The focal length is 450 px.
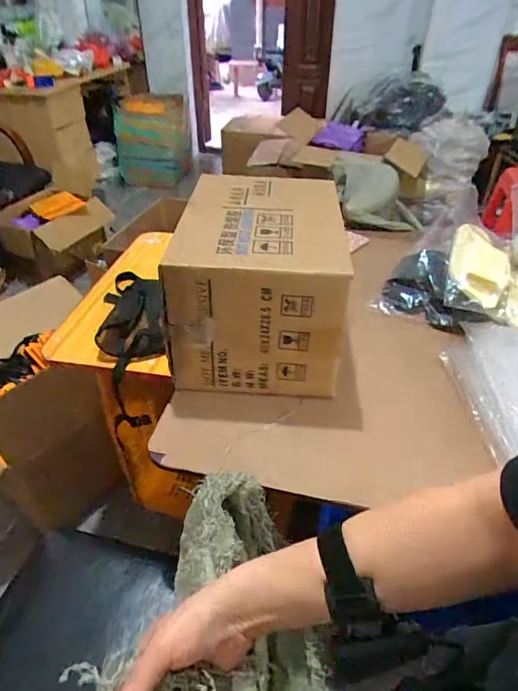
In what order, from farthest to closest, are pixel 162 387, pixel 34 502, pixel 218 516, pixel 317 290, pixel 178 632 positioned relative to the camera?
1. pixel 34 502
2. pixel 162 387
3. pixel 317 290
4. pixel 218 516
5. pixel 178 632

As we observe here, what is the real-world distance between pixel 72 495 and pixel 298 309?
0.894 m

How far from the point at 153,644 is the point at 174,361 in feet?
1.638

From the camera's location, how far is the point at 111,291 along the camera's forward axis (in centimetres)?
108.2

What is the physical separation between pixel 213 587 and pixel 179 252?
0.685 m

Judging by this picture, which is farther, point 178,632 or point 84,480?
point 84,480

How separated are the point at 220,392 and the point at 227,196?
0.361 meters

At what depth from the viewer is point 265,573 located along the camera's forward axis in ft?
1.132

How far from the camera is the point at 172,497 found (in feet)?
4.169

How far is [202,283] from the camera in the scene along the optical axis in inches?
26.56

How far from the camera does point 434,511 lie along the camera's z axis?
0.314 meters

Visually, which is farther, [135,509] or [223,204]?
[135,509]

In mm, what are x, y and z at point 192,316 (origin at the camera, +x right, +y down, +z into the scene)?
(-105, -45, 711)

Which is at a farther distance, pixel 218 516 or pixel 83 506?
pixel 83 506

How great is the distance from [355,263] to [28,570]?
3.898 feet

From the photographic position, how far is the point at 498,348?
87.1 cm

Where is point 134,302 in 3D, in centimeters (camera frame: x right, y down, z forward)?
(-29.3, -10.2, 106.9)

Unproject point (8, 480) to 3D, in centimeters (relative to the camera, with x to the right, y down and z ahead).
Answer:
(-64.0, 34.5, 115.8)

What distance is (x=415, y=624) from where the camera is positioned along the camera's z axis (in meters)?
0.335

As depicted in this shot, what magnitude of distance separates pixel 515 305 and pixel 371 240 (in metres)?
0.530

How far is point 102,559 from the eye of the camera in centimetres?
82.3

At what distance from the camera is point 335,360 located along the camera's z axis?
756mm

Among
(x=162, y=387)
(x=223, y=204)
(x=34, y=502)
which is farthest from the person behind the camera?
(x=34, y=502)
